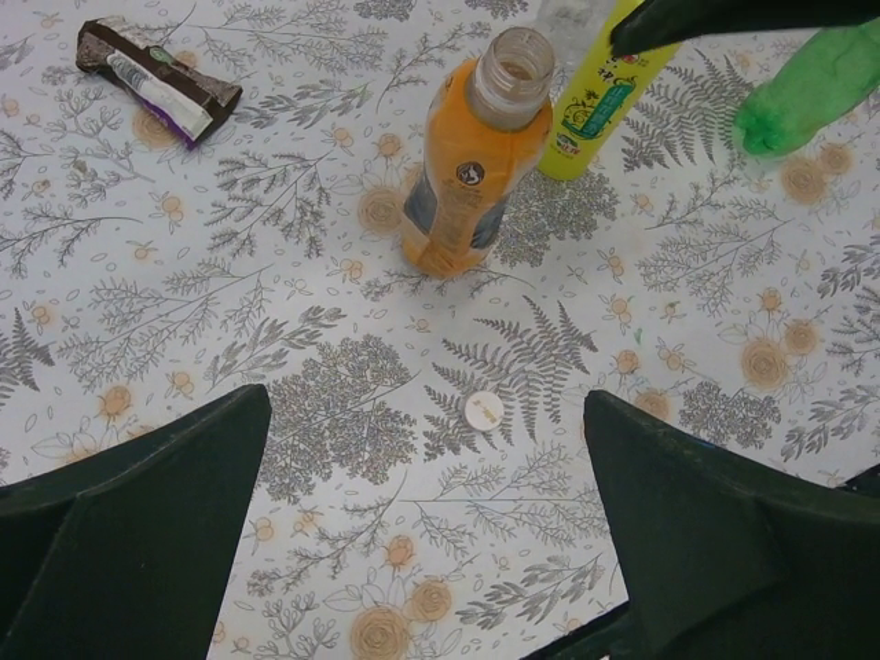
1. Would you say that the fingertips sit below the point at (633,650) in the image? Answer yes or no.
No.
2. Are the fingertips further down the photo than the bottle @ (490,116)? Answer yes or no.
Yes.
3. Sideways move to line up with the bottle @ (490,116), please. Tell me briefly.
Roughly 2.6 cm to the right for the bottle @ (490,116).
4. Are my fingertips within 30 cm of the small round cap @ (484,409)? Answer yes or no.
yes
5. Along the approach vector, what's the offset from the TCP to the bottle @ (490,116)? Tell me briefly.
Looks like 12.9 cm.
